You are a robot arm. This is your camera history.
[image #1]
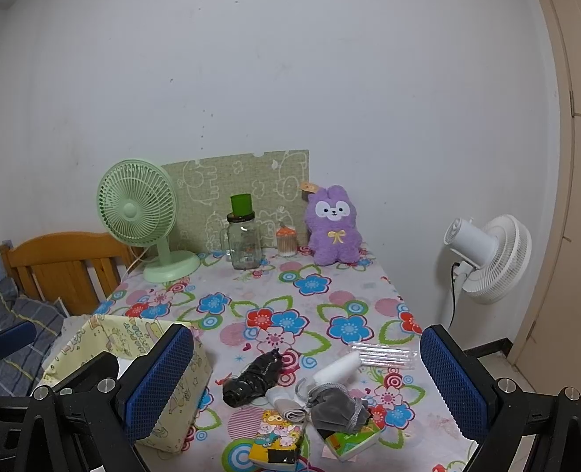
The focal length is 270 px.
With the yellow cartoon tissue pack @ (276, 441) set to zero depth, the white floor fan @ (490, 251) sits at thirty-nine centimetres.
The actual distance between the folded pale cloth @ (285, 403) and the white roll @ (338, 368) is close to seven centimetres.
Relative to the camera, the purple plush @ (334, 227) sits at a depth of sixty-eight centimetres.
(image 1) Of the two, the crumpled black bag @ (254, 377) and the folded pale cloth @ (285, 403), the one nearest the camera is the folded pale cloth.
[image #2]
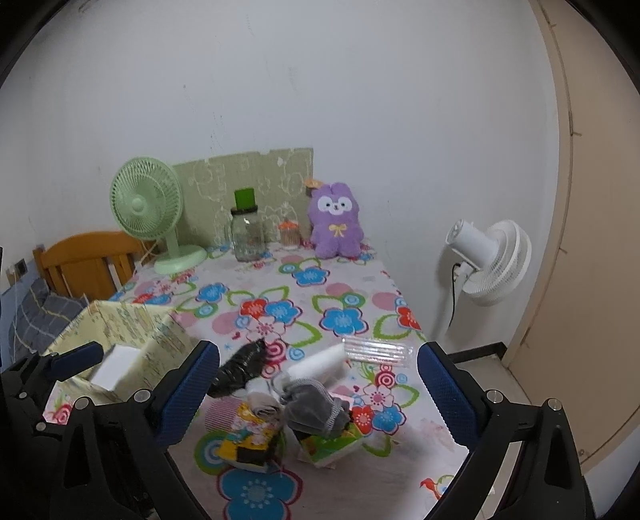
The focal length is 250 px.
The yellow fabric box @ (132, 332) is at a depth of thirty centimetres.
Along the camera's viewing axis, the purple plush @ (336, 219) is sixty-two centimetres out.
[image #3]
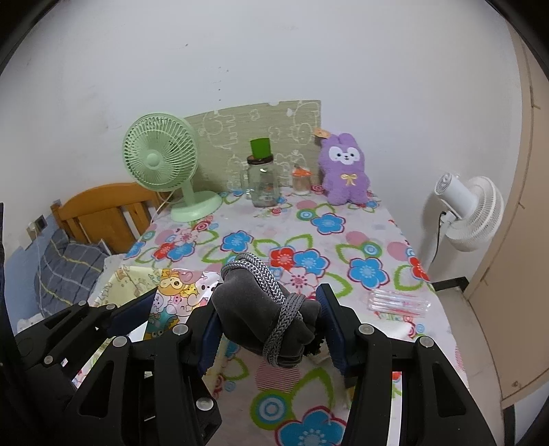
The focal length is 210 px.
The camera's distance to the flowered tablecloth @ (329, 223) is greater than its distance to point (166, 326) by thirty-eight centimetres.
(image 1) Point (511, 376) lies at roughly eighty-eight centimetres from the camera.
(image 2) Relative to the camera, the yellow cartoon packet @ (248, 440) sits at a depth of twenty centimetres.
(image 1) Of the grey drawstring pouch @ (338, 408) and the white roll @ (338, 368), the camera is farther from the white roll.
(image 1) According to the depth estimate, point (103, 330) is thirty-five centimetres from the camera.
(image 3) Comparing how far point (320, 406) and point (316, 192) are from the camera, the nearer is point (320, 406).
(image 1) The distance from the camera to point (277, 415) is twenty-seven centimetres.
